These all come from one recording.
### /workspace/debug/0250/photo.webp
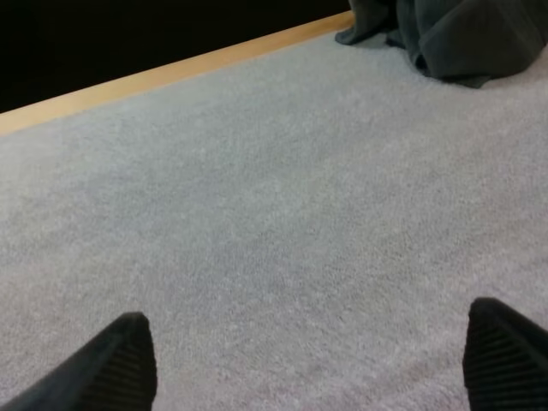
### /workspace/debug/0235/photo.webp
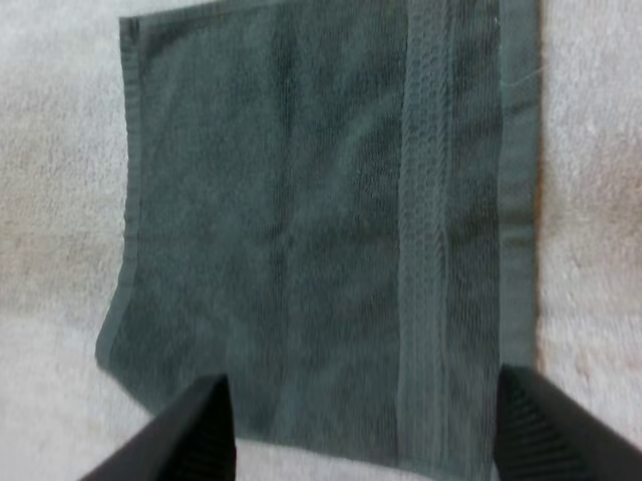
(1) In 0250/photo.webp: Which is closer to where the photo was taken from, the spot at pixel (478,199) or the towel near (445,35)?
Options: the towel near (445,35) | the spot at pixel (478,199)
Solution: the spot at pixel (478,199)
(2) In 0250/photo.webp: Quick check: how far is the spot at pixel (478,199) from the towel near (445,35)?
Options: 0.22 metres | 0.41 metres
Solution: 0.22 metres
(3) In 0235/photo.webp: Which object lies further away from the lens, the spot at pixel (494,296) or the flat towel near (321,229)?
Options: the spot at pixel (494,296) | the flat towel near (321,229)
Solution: the flat towel near (321,229)
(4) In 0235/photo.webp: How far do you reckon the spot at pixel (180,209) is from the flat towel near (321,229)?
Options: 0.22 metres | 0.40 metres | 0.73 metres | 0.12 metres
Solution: 0.12 metres
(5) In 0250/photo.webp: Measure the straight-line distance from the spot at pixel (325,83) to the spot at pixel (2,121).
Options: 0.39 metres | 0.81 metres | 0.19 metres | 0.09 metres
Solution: 0.39 metres
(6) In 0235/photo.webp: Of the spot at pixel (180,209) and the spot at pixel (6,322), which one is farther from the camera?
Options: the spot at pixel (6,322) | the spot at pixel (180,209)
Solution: the spot at pixel (6,322)
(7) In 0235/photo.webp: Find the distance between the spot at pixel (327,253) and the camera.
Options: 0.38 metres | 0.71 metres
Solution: 0.38 metres
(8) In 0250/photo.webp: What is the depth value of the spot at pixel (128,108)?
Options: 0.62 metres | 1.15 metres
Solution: 0.62 metres
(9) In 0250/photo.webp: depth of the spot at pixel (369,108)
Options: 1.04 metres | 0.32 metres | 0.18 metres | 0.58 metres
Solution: 0.58 metres
